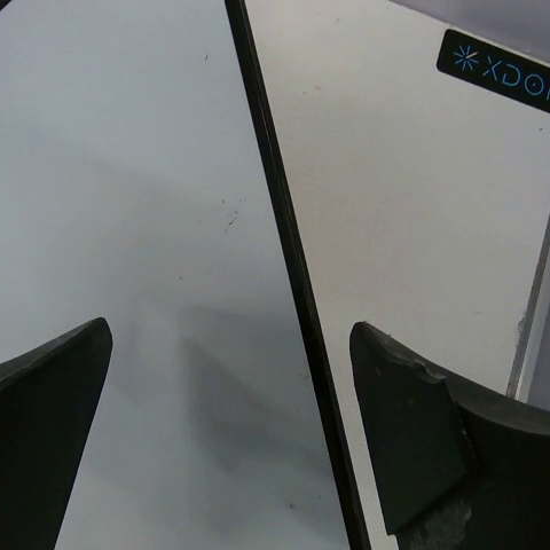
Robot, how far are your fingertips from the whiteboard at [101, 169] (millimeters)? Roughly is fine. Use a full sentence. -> The distance from the fingertips to the whiteboard at [101, 169] is 89 mm.
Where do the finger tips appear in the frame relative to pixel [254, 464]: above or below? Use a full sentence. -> In the frame, the finger tips are above pixel [254, 464].
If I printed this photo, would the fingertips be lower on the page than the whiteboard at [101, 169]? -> Yes.
